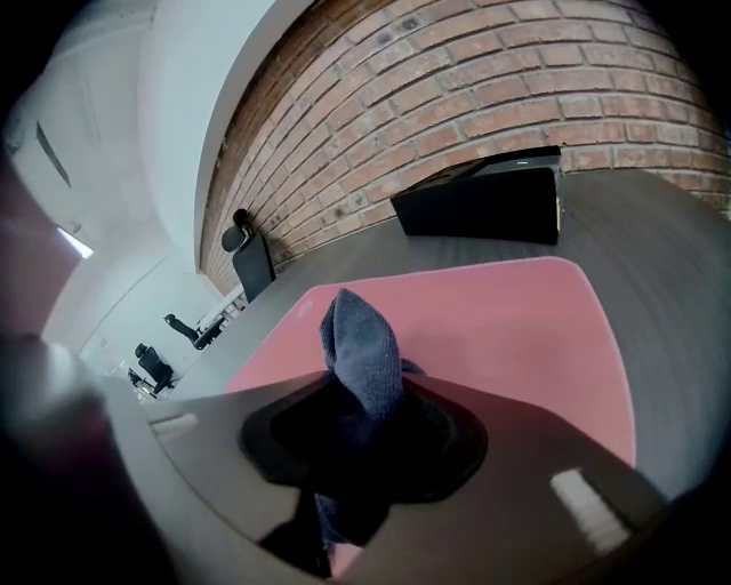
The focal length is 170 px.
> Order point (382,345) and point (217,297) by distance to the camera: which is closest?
Point (382,345)
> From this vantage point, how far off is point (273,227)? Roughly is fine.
796 mm
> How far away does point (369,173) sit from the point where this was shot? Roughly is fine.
442 mm
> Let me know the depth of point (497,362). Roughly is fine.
92 mm
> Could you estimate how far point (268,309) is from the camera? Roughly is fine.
404 mm
